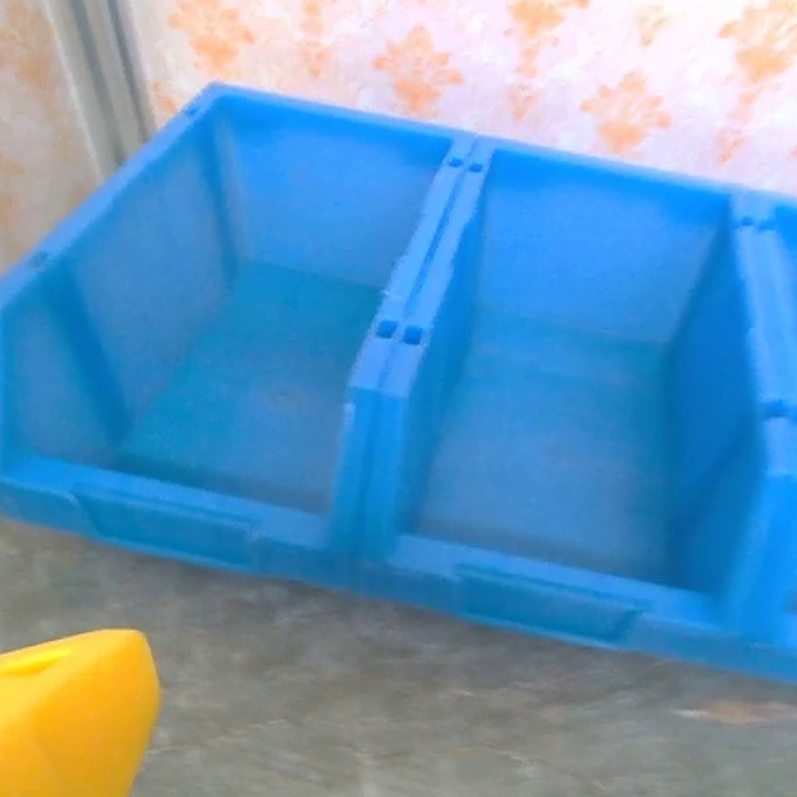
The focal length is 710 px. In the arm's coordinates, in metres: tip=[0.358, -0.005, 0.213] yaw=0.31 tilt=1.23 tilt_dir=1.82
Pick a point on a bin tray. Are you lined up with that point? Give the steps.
Bin tray: pixel (562, 421)
Going straight down, the gripper lands: below the image
Error right in the image ≈ 0.062 m
Error up in the image ≈ 0.234 m
Image right, in the arm's axes = (cos(yaw), sin(yaw)) = (cos(0.31), sin(0.31)) = (0.952, 0.305)
Image up, in the arm's axes = (-sin(yaw), cos(yaw)) = (-0.305, 0.952)
Move = error right × image right + error up × image up = 0.062 × (0.952, 0.305) + 0.234 × (-0.305, 0.952) = (-0.012, 0.242) m
New position = tip + move = (0.358, -0.005) + (-0.012, 0.242) = (0.346, 0.237) m
Length of the move = √((-0.012)² + 0.242²) = 0.242 m
Lined up (within 0.02 m)? 0.242 ≥ 0.02, so no
